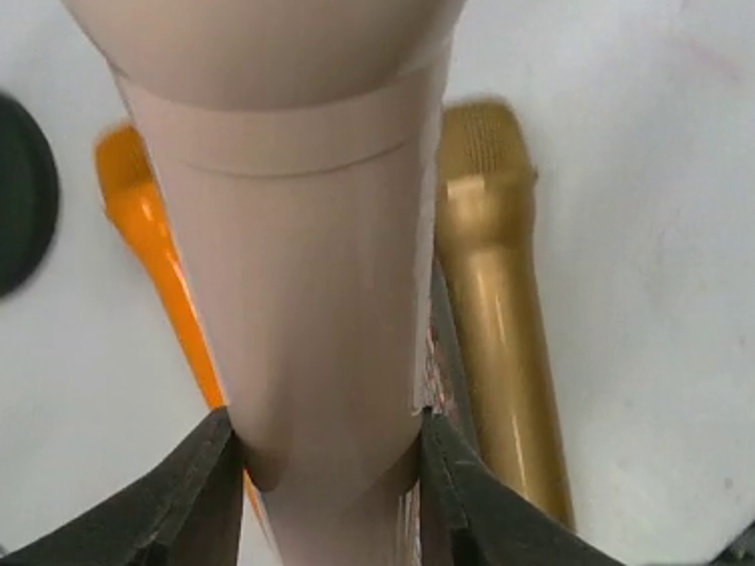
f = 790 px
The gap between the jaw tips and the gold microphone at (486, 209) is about 15.7 centimeters.
